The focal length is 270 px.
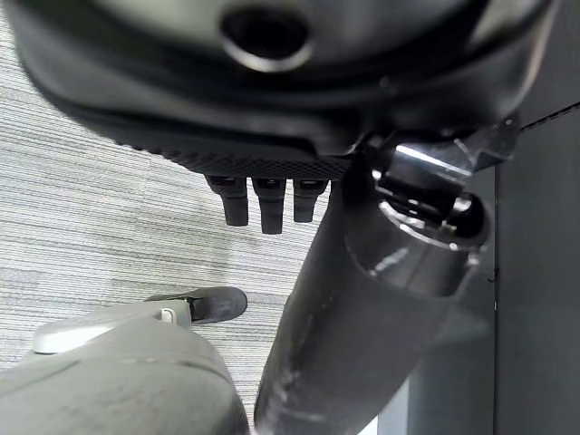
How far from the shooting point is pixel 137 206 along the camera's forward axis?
551 mm

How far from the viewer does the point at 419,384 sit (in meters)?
0.54

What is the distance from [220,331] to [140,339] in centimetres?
47.7

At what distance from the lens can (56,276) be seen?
0.50 m

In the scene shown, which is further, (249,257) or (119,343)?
(249,257)

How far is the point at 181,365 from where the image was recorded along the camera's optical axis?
0.11m

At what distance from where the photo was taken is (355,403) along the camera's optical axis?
0.313ft

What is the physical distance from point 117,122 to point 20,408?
8.7cm

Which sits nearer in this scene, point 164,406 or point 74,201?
point 164,406

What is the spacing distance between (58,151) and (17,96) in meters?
0.12

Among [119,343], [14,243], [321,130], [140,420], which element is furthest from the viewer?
[14,243]

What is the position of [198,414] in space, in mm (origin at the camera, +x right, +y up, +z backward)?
(-38, -66, -98)

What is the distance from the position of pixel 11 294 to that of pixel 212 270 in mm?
338

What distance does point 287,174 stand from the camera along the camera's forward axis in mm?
85

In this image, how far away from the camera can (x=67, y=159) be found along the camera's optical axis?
1.698 feet

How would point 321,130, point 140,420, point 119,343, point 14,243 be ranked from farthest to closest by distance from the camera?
1. point 14,243
2. point 119,343
3. point 140,420
4. point 321,130

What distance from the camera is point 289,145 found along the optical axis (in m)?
0.06

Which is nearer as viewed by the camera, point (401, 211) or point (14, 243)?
point (401, 211)

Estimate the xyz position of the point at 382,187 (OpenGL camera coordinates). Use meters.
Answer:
(0.019, 0.010, -0.065)

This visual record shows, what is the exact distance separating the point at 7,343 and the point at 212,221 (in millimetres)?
404

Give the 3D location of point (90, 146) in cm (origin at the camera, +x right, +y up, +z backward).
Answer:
(-41.5, 15.9, -53.1)

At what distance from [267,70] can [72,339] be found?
0.828 feet

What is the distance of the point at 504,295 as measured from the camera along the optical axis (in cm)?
62.8
